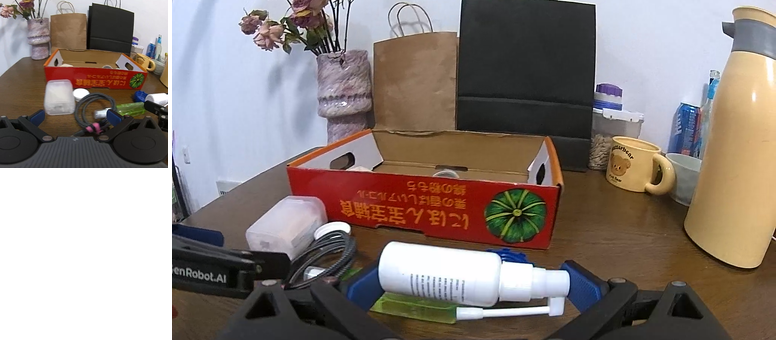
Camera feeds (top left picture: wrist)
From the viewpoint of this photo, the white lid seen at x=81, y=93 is 9.8 in away.
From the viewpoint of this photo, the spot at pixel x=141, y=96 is 10.0 in away.
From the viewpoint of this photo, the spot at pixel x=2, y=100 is 8.3 in away.
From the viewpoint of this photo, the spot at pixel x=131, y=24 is 17.0 in away.
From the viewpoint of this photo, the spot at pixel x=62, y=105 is 7.6 in away.
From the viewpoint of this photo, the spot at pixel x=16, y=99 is 8.8 in away.
